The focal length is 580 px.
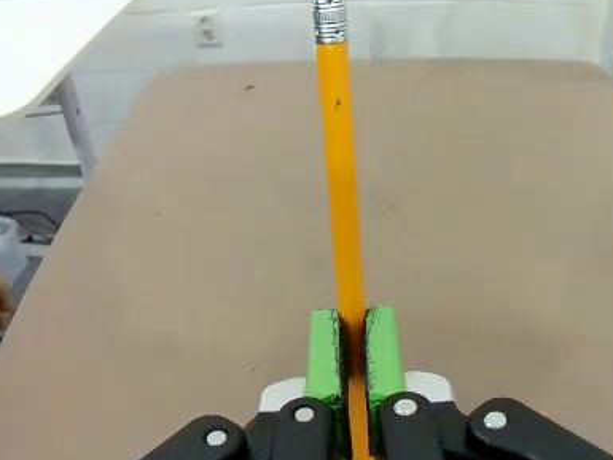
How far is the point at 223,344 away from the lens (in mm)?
397

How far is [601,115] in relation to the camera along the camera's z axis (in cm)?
58.0

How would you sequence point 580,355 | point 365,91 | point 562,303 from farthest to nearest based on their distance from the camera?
point 365,91 → point 562,303 → point 580,355

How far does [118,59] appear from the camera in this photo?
1.69 m

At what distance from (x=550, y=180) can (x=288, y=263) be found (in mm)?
254

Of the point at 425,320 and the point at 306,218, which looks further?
the point at 306,218

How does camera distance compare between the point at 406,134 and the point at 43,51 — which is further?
the point at 43,51

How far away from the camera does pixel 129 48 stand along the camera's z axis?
166.2 cm

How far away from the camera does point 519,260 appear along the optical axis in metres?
0.43

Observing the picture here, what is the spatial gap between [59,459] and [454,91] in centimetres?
54.2

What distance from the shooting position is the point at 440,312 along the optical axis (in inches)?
15.84

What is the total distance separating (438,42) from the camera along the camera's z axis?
1.55m

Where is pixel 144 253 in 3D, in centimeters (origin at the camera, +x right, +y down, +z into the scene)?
(-13.6, 2.1, 47.1)

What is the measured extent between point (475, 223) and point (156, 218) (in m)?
0.28

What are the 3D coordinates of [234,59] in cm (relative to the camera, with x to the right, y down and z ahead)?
(-21.6, -50.3, 165.5)

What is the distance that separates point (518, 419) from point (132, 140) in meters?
0.57

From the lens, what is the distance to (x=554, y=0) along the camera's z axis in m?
1.43

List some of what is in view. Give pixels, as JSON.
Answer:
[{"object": "pencil", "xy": [333, 150]}]
